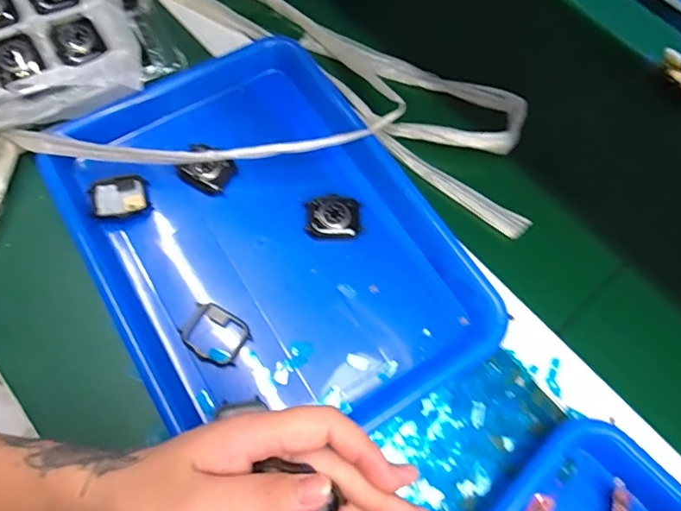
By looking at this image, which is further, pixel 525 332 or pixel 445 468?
pixel 525 332

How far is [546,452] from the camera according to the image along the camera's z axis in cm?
33.3

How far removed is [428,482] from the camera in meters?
0.341

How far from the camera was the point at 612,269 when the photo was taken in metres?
0.422

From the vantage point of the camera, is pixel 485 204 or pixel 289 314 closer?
pixel 289 314

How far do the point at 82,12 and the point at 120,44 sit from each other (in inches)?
1.68

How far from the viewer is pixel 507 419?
366 millimetres

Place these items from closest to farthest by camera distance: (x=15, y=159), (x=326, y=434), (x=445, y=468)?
(x=326, y=434), (x=445, y=468), (x=15, y=159)

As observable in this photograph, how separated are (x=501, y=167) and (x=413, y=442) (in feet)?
0.869

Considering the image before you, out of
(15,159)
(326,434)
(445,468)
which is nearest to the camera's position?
(326,434)

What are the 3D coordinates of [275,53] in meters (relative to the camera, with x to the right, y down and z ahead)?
(-0.059, -0.183, 0.434)

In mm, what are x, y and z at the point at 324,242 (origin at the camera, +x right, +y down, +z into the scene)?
(-13, -11, 396)

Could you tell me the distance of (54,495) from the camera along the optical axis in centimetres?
23.0

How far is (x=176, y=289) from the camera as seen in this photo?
36.6 centimetres

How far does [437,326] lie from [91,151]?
1.009 ft

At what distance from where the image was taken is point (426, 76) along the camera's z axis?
0.472 meters

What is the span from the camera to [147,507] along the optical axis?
206 millimetres

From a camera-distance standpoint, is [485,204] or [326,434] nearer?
[326,434]

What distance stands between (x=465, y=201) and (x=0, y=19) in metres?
0.413

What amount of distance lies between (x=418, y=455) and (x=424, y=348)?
76 mm

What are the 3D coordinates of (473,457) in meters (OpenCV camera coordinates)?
(0.093, 0.143, 0.353)

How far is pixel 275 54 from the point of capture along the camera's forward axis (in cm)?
43.4

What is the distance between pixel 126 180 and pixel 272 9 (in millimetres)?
243
